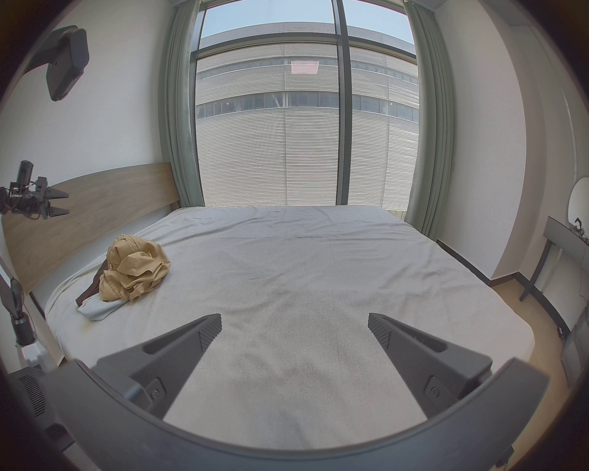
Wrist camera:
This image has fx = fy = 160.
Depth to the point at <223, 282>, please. Estimated at 48.2 cm.
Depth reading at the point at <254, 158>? The camera is 137.5 cm from the point at <254, 158>.
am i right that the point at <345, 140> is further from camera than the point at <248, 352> yes
